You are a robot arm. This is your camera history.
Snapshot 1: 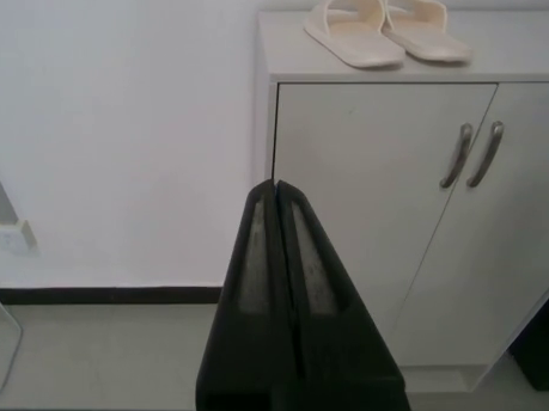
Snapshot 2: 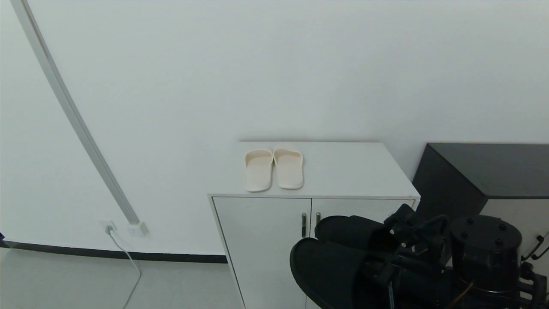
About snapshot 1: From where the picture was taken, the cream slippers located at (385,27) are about 56.1 centimetres away.
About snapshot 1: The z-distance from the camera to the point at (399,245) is 66.5 centimetres.
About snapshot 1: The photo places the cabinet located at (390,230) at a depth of 64.0 centimetres.
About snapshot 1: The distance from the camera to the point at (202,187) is 91.6 centimetres.
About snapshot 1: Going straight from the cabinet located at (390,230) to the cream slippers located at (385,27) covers 30.2 centimetres.
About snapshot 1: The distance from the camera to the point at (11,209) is 89.0 centimetres.
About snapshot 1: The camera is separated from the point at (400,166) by 56.3 centimetres.
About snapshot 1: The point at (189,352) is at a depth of 105.0 centimetres.
